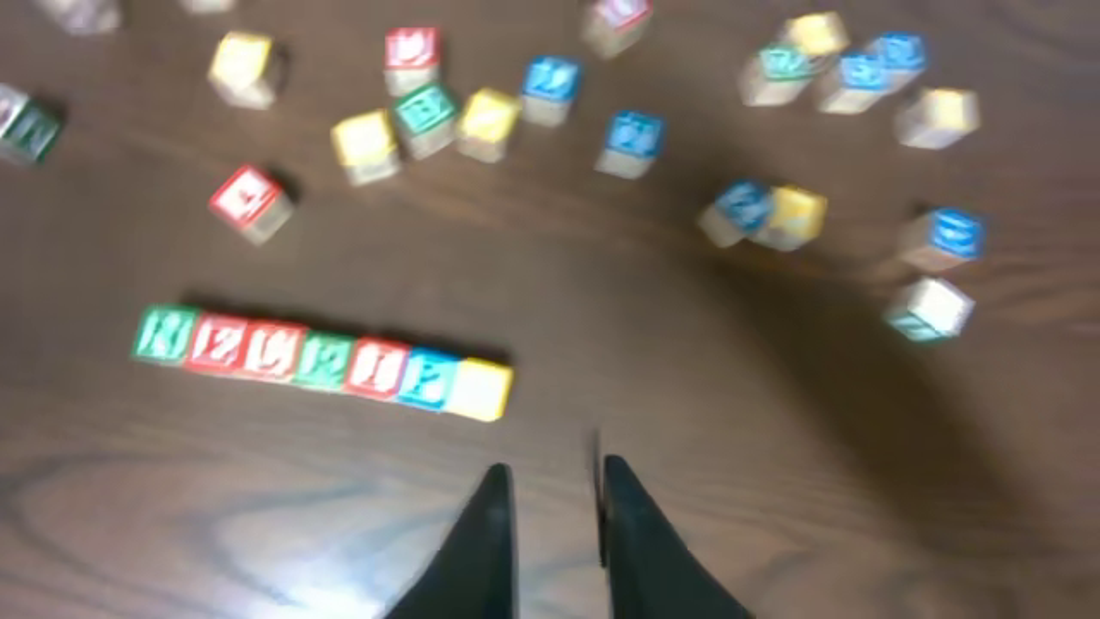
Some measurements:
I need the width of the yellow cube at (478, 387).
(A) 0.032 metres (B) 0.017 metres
A

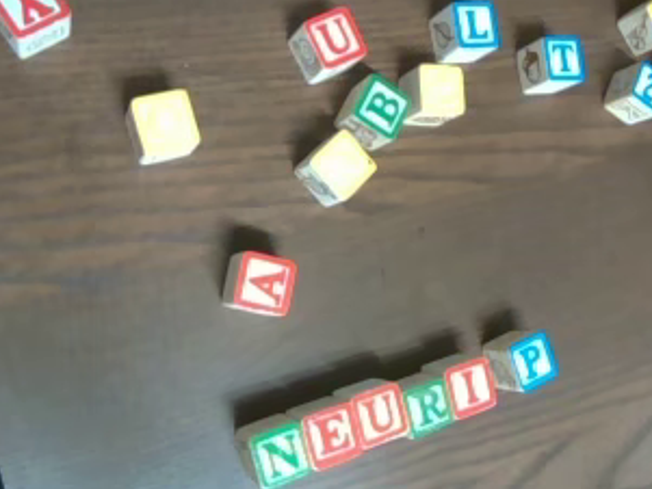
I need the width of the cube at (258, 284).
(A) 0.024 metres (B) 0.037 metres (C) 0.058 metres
B

